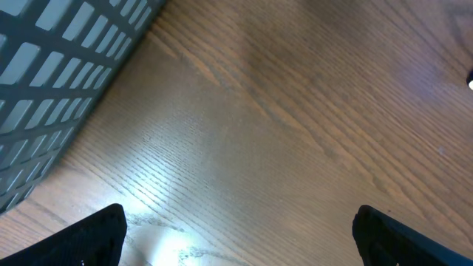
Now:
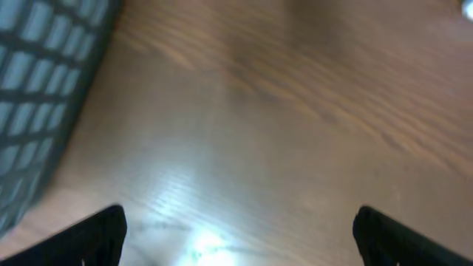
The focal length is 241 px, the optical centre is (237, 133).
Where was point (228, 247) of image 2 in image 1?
[213, 253]
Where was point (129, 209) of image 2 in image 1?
[129, 202]
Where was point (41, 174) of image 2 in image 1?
[55, 156]
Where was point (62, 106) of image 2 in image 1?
[89, 99]
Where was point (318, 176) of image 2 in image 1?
[308, 203]
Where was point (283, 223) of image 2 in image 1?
[268, 239]
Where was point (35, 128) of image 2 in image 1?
[64, 119]
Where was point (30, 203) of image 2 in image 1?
[40, 181]
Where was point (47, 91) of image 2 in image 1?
[83, 88]
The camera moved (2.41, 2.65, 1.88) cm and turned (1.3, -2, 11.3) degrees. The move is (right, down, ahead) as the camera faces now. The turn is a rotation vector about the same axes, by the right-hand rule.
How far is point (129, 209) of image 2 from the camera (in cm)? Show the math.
Match in image 1: (129, 202)
Lens distortion: small
Without the rotation = (129, 202) rotated by (-1.3, 2, -11.3) degrees = (154, 226)
Shift in x = 154 − 129 = 25 px
Pixels from centre = 154 − 237 = -83 px
Depth = (focal length × move right − pixels from centre × move ahead) / shift = (241 × 2.41 − (-83) × 1.88) / 25 = (580.81 − (-156.04)) / 25 = 736.85 / 25 = 29.5 cm
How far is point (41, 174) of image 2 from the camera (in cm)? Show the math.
Match in image 1: (55, 156)
Lens distortion: small
Without the rotation = (55, 156) rotated by (-1.3, 2, -11.3) degrees = (75, 195)
Shift in x = 75 − 41 = 34 px
Pixels from centre = 75 − 237 = -162 px
Depth = (focal length × move right − pixels from centre × move ahead) / shift = (241 × 2.41 − (-162) × 1.88) / 34 = (580.81 − (-304.56)) / 34 = 885.37 / 34 = 26.0 cm
